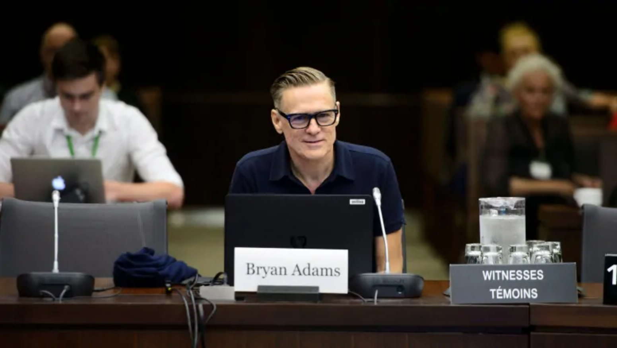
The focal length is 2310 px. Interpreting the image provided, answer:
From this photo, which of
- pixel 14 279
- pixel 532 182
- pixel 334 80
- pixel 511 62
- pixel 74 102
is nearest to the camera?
pixel 14 279

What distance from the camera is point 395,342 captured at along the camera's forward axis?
569cm

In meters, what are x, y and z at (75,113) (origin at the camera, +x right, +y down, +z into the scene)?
(-1.00, -0.26, 9.86)

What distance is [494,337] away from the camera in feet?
18.6

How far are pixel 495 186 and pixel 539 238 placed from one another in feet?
1.69

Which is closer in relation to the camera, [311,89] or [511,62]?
[311,89]

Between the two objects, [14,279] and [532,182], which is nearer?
[14,279]

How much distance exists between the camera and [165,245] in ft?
25.2

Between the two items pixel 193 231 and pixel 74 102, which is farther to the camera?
pixel 193 231

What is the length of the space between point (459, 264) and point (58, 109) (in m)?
4.71

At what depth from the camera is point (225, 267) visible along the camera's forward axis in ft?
20.5

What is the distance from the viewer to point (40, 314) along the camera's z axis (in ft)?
18.9

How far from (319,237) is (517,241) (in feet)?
1.78

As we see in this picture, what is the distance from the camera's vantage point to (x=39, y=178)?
346 inches

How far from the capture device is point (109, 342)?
5723 mm

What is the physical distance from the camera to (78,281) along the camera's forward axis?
6082mm

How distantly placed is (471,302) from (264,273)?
553 millimetres

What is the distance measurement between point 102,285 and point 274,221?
656 millimetres

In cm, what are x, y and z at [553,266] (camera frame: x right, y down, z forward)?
(61, 23, 576)

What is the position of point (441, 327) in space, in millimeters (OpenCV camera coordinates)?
(327, 380, 5691)

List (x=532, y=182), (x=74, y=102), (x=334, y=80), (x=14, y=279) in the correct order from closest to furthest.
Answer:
(x=14, y=279) < (x=74, y=102) < (x=532, y=182) < (x=334, y=80)

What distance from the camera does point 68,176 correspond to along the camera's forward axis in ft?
28.6

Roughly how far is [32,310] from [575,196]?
18.7 feet
